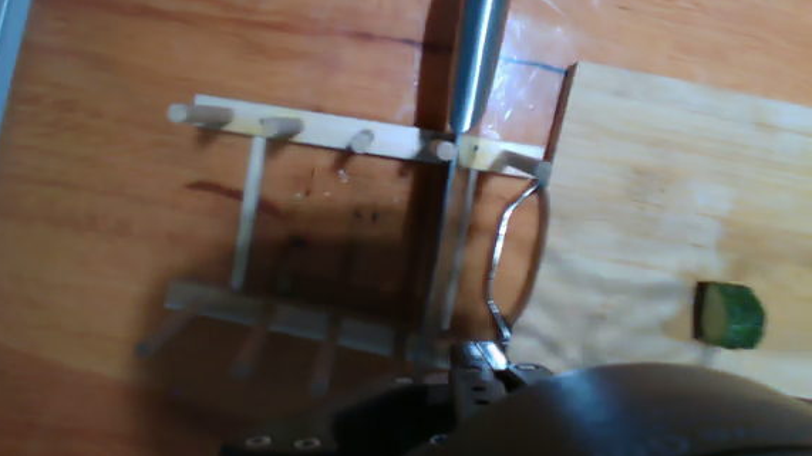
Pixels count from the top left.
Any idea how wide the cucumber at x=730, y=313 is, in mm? approximately 42 millimeters
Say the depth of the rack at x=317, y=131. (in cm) approximately 38.7 centimeters
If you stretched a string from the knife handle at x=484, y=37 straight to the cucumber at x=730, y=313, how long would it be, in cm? approximately 21.4 centimeters
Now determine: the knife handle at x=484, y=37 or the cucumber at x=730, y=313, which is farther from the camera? the cucumber
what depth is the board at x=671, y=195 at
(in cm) approximately 38.6 centimeters
